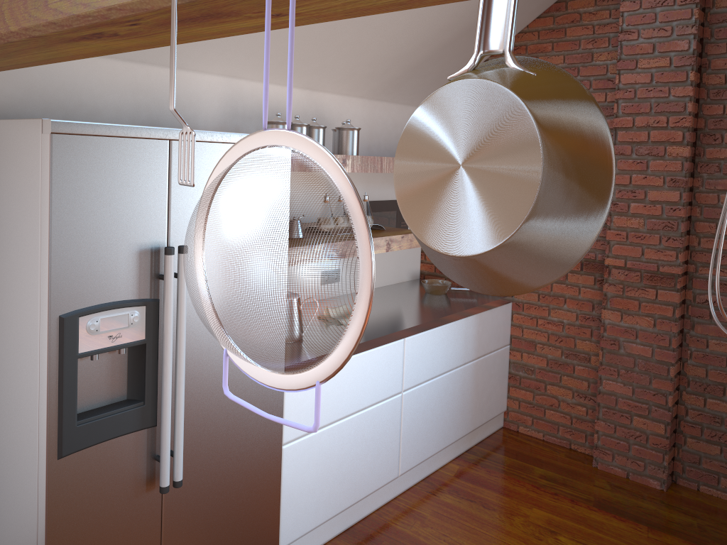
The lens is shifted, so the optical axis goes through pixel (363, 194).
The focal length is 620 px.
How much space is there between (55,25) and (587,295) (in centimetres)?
335

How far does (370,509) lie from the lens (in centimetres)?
299

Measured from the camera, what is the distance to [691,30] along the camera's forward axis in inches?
125

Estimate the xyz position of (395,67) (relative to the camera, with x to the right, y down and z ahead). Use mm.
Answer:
(185, -742, 3651)

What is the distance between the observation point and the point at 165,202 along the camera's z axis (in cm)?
199

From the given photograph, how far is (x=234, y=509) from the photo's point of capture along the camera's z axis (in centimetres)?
230

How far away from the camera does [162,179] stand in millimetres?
1977

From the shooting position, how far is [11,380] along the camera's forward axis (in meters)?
1.89

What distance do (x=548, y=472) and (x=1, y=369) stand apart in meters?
2.82

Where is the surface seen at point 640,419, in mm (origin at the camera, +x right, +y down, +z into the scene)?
(1501, 1223, 3383)

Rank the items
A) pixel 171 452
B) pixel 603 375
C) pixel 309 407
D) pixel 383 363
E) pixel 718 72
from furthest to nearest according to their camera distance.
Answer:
1. pixel 603 375
2. pixel 718 72
3. pixel 383 363
4. pixel 309 407
5. pixel 171 452

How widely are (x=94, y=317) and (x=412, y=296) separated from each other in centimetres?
229

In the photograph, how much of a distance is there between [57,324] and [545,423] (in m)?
3.08

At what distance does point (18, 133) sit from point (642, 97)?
9.67 ft

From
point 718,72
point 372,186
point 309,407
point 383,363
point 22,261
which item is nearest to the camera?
point 22,261

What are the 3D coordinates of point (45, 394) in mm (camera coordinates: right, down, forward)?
(-892, 563, 1750)

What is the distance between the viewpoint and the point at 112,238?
1.86 metres

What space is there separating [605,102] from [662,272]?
1.01 metres

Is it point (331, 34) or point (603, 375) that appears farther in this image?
point (603, 375)

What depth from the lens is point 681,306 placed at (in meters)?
3.31

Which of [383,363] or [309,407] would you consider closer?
[309,407]

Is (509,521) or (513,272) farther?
(509,521)

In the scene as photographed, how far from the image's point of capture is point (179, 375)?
6.58ft
